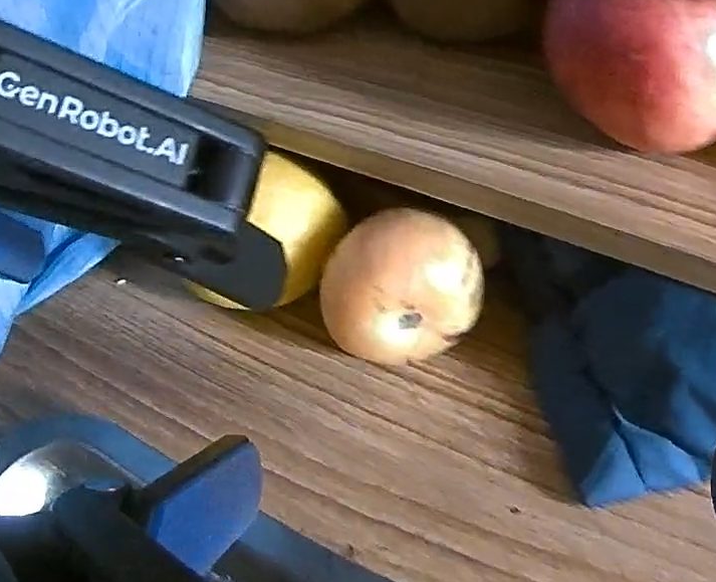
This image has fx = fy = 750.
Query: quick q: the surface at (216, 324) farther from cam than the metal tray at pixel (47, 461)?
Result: yes
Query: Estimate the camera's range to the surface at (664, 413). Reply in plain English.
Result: Estimated at 19.4 centimeters.
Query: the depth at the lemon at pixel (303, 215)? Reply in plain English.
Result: 23.8 centimeters from the camera.
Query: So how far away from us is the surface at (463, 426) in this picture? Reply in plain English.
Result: Its depth is about 22.6 centimeters.
